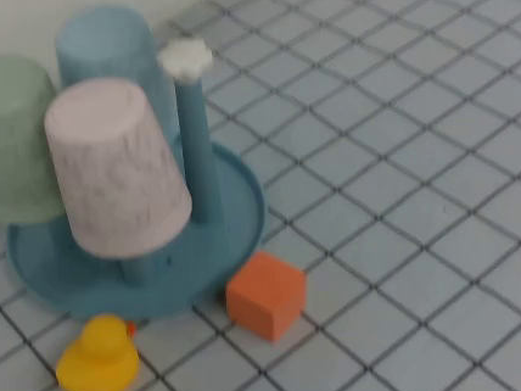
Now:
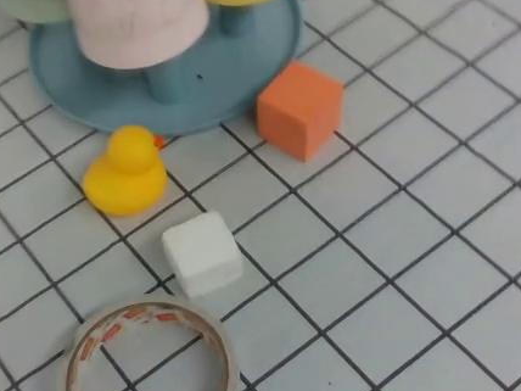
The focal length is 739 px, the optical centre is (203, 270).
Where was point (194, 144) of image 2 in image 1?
[166, 326]
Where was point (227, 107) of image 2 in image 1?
[197, 290]
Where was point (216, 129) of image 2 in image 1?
[187, 313]
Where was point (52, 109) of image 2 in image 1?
[29, 294]
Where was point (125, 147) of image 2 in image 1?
[99, 337]
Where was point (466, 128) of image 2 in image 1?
[425, 309]
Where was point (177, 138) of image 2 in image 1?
[149, 321]
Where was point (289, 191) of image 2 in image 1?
[258, 373]
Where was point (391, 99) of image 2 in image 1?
[352, 281]
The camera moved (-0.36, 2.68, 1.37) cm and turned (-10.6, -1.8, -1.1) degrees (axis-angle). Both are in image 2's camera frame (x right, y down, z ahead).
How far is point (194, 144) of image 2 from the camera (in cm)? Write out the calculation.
Same point in image 1: (166, 326)
Lens distortion: small
With the camera's turn undone = (166, 326) rotated by (10.6, 1.8, 1.1) degrees = (189, 188)
Disparity in y = 188 − 144 = 44 px
Pixels from centre = 188 − 270 = -82 px
Depth = (focal length × move down − pixels from centre × move ahead) / disparity = (739 × 2.68 − (-82) × 1.37) / 44 = (1980.52 − (-112.34)) / 44 = 2092.86 / 44 = 47.6 cm
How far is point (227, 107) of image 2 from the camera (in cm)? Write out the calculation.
Same point in image 1: (197, 290)
Lens distortion: small
With the camera's turn undone = (197, 290) rotated by (10.6, 1.8, 1.1) degrees = (221, 152)
Disparity in y = 152 − 107 = 45 px
Pixels from centre = 152 − 270 = -118 px
Depth = (focal length × move down − pixels from centre × move ahead) / disparity = (739 × 2.68 − (-118) × 1.37) / 45 = (1980.52 − (-161.66)) / 45 = 2142.18 / 45 = 47.6 cm
